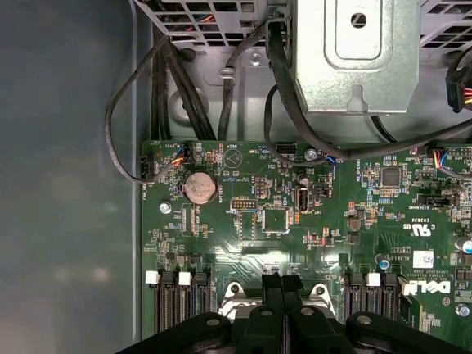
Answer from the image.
Depth reading at the coin battery in mm? Return JSON. -> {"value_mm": 206}
To pick up the coin battery, how wide is it across in mm? Return JSON. -> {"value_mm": 21}
Estimate how far the coin battery at (200,188) lies from the metal cage at (352,34) in the physical scene. Measure in mm. Return JSON. -> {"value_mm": 128}
please estimate depth for the metal cage
Measure in mm. Return JSON. -> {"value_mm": 125}
